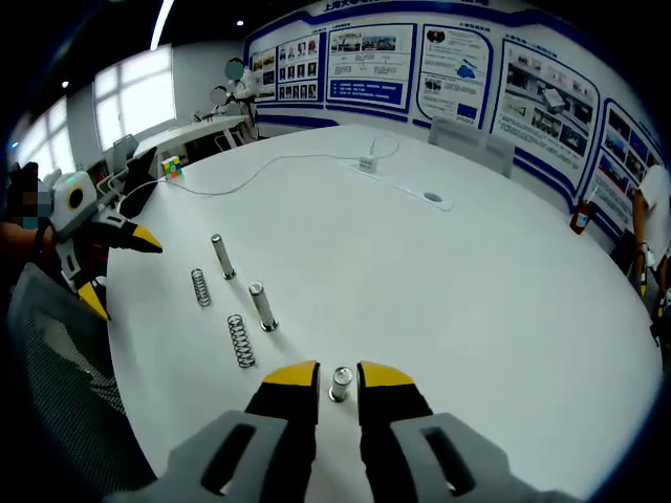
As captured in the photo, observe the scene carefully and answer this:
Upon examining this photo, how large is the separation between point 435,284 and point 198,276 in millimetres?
292

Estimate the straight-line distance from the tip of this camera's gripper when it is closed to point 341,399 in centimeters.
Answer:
5.6

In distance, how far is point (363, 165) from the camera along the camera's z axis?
1.556 ft

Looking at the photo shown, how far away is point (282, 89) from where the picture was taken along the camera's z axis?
2673 mm

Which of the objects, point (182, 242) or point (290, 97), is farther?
point (290, 97)

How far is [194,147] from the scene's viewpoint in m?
1.964

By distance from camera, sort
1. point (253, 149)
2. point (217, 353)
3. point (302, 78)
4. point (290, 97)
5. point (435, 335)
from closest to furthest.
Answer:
point (217, 353) < point (435, 335) < point (253, 149) < point (302, 78) < point (290, 97)

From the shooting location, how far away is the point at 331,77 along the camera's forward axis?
6.674 feet

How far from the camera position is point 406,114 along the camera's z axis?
1.798 meters

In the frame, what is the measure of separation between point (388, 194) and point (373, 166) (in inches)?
4.30

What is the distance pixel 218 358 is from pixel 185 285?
0.379 feet

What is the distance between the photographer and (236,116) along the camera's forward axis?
1.721 m

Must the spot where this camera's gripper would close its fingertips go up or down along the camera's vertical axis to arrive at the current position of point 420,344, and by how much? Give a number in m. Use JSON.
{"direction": "down", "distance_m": 0.021}

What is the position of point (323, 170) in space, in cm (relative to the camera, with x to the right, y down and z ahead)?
(-3.7, -20.8, 49.0)

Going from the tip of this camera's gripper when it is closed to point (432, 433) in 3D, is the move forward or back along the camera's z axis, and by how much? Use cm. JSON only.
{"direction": "back", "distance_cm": 8.1}

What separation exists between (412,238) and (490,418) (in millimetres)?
260

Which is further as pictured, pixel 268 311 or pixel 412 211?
pixel 412 211

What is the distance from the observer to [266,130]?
11.369 feet

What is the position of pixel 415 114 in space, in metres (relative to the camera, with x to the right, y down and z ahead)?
(0.744, -1.402, 1.729)

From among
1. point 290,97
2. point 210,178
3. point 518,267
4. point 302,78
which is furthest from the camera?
point 290,97

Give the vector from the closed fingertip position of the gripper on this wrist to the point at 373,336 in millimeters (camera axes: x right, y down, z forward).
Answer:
(29, 12, 73)

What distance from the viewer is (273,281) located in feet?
0.793

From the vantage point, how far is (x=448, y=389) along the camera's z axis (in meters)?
0.156

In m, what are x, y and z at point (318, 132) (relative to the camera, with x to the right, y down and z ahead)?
(-0.091, -0.541, 0.837)

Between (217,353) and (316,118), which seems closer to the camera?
(217,353)

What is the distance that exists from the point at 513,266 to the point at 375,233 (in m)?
0.239

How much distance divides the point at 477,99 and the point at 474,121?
21.9cm
